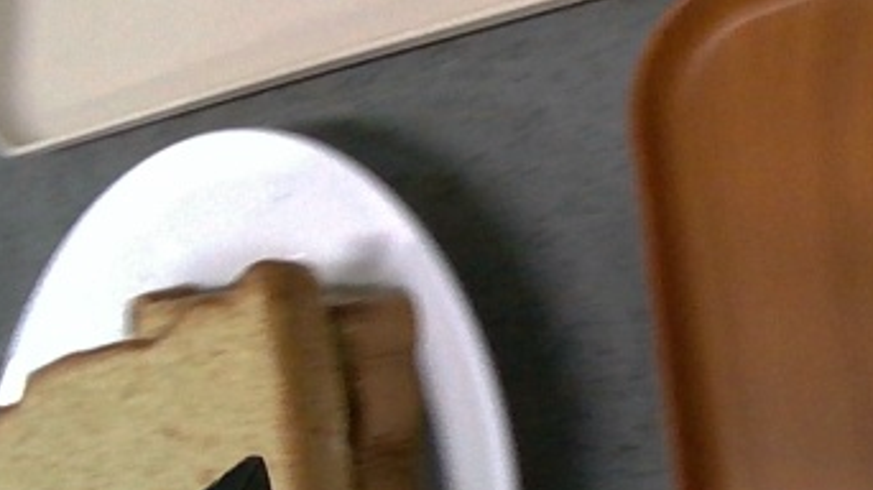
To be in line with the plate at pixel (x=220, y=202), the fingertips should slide 4.5 inches left.
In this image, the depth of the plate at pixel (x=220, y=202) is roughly 11.8 inches.
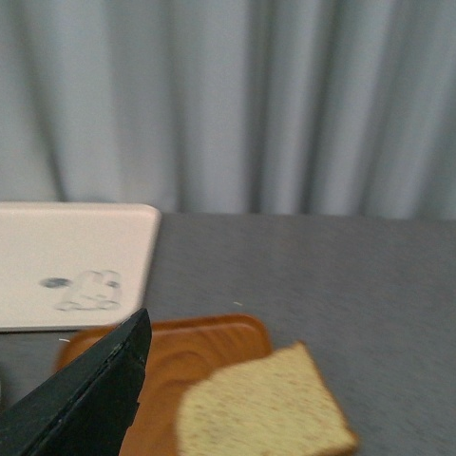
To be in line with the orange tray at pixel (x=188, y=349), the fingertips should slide 3.8 inches left.
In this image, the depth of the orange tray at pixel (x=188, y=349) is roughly 16.6 inches.
